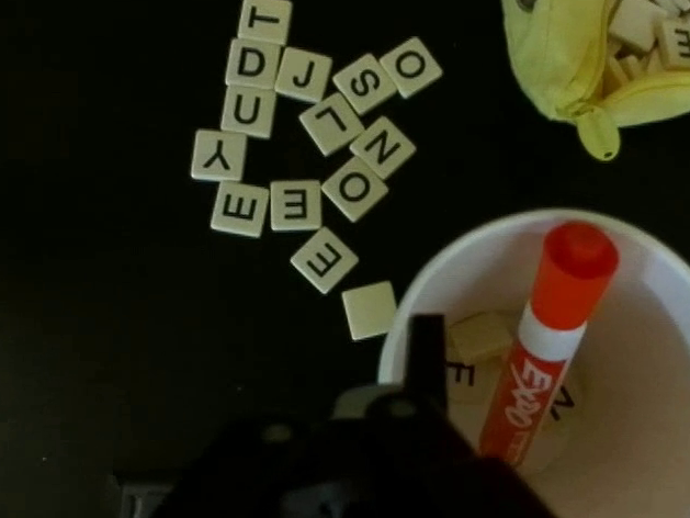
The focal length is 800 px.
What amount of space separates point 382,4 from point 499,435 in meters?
0.18

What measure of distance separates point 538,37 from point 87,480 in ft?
0.71

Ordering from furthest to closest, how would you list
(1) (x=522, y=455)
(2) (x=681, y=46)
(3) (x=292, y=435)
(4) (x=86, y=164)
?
(4) (x=86, y=164)
(2) (x=681, y=46)
(1) (x=522, y=455)
(3) (x=292, y=435)

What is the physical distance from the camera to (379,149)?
0.31m

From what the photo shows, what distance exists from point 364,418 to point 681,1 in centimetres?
24.4

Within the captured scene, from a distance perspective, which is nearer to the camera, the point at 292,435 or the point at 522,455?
the point at 292,435

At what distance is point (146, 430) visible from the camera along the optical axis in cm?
29.5

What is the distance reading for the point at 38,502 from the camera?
29.2 cm

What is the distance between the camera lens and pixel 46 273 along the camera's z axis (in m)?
0.31

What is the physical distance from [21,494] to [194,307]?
8.6 cm

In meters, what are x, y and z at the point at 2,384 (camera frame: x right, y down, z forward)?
(-0.120, 0.044, 0.300)

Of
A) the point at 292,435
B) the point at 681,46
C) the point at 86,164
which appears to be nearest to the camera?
the point at 292,435

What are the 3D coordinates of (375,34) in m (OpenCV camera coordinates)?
(0.012, -0.088, 0.317)

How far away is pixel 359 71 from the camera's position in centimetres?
31.4

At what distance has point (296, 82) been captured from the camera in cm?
31.4

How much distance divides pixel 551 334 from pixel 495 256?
0.081ft

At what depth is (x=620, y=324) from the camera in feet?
0.74

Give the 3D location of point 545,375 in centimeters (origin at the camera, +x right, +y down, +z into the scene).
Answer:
(5.4, 3.1, 21.0)

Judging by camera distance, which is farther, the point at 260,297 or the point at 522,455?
the point at 260,297

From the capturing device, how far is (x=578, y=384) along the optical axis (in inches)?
10.57

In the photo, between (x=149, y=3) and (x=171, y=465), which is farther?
(x=149, y=3)

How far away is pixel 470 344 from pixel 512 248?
7.7 cm

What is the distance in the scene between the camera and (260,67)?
315 mm
